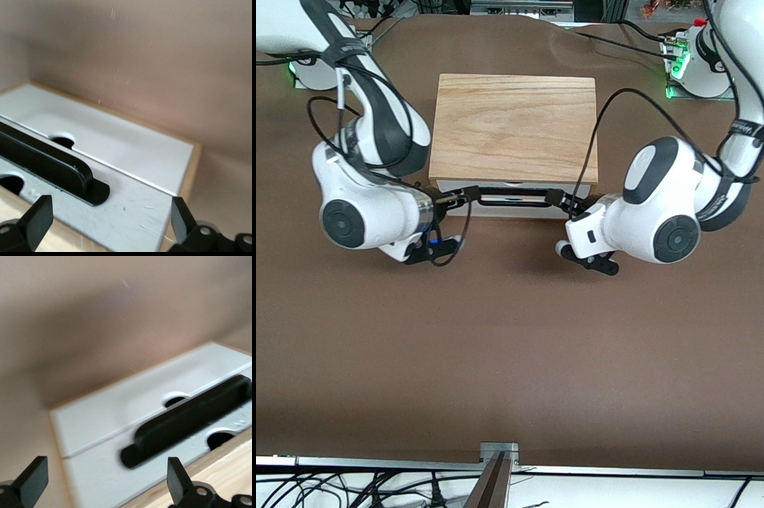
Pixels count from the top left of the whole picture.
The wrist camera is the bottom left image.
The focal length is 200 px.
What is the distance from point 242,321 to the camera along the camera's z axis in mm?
443

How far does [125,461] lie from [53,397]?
162mm

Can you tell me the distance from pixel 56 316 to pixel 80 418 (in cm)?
14.9

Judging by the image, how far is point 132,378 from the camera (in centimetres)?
36.3

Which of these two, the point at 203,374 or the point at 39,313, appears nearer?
the point at 39,313

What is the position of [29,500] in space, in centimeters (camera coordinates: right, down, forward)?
(-5.7, 7.0, 11.7)

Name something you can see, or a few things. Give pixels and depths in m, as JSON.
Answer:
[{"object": "drawer", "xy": [125, 413], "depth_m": 0.293}]

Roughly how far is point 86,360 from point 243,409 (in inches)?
9.00

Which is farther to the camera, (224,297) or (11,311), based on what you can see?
(224,297)

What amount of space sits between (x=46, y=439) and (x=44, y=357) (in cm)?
15.1

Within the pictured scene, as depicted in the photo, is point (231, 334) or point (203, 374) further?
point (231, 334)

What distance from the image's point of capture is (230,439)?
0.223m

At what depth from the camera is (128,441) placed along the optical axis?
0.821ft

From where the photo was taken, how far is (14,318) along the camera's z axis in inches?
9.79

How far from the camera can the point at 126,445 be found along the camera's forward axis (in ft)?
0.807

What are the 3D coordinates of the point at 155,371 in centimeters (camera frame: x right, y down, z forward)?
(5.2, -1.8, 36.6)

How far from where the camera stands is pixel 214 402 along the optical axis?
0.809 ft

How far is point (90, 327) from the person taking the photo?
0.298m
